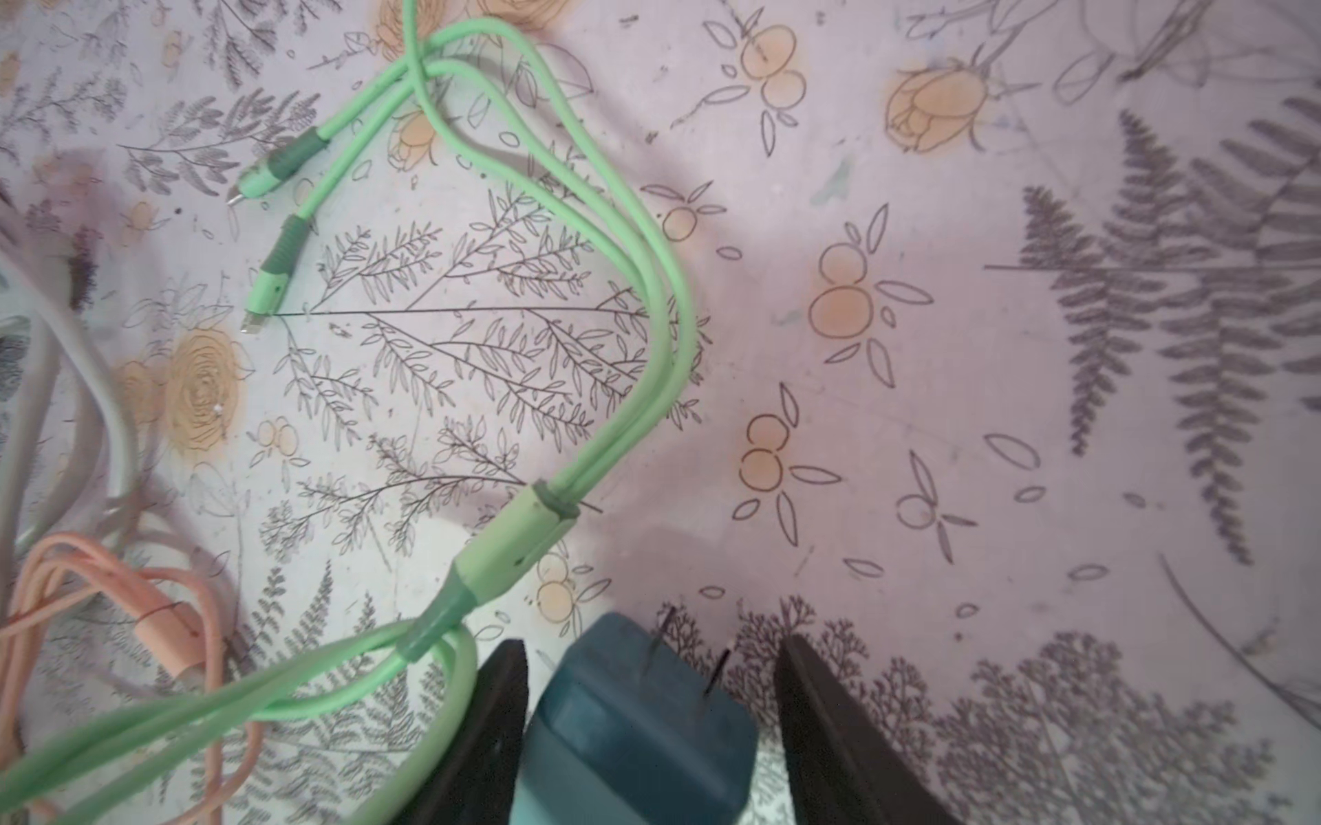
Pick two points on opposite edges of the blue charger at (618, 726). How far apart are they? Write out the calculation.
True span ≈ 4.4 cm
Edge pixels: (533, 713), (755, 749)
Span in pixels = sqrt((755 - 533)^2 + (749 - 713)^2) = 225 px
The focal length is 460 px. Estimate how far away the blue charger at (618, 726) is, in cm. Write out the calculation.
Distance = focal length * true span / span in pixels = 460 * 4.4 / 225 = 9.0 cm
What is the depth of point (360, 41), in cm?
15.1
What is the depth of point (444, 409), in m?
0.132
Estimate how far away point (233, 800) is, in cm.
14.9
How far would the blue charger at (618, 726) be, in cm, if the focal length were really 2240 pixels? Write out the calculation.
Distance = focal length * true span / span in pixels = 2240 * 4.4 / 225 = 43.8 cm
